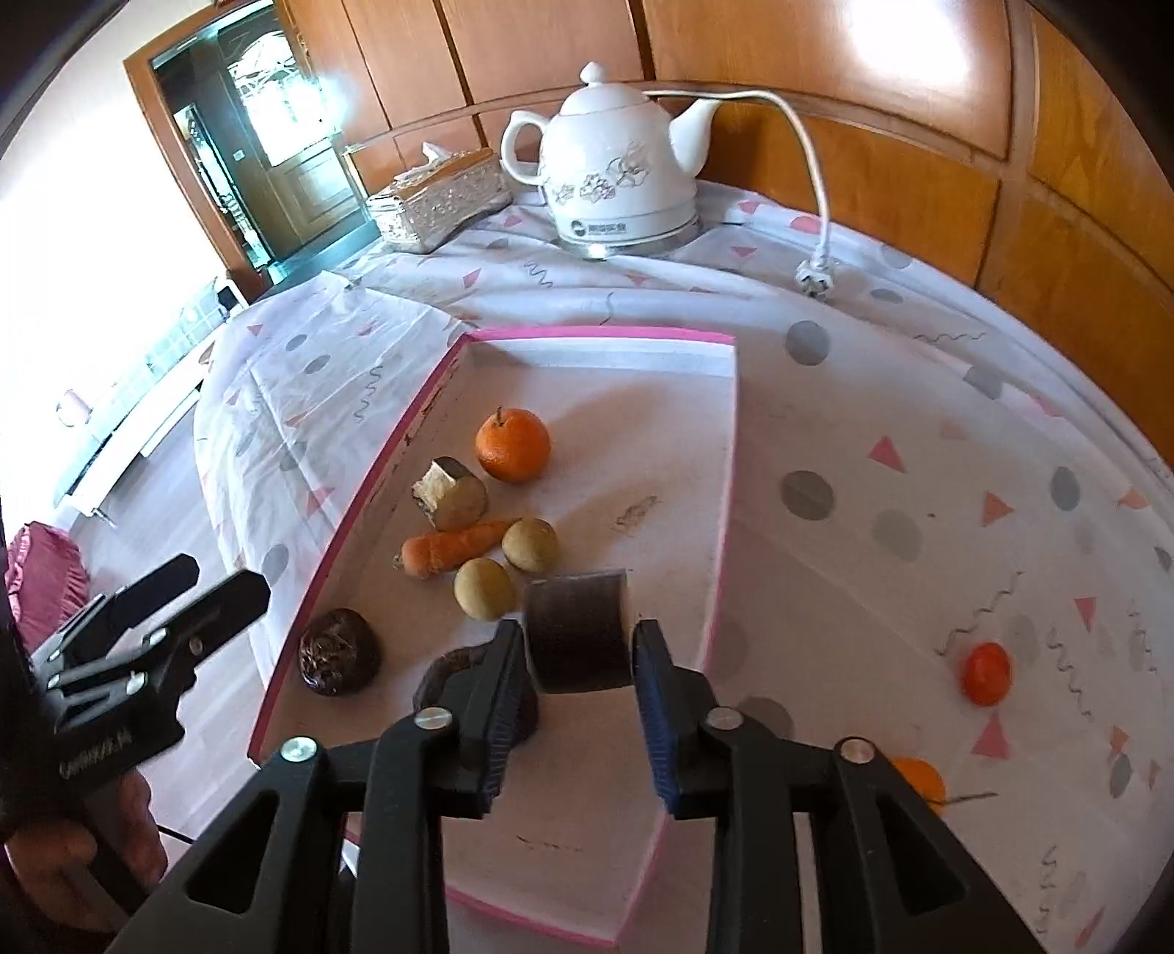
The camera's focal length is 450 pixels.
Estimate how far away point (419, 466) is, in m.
0.269
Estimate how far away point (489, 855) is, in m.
0.145
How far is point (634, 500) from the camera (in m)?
0.226
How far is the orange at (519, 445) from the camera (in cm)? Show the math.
Real span ≈ 3.9 cm
Opposite edges: (475, 445), (550, 445)
Apparent span = 550 − 475 = 75 px
Depth = focal length × real span ÷ apparent span = 450 × 3.9 ÷ 75 = 23.4 cm
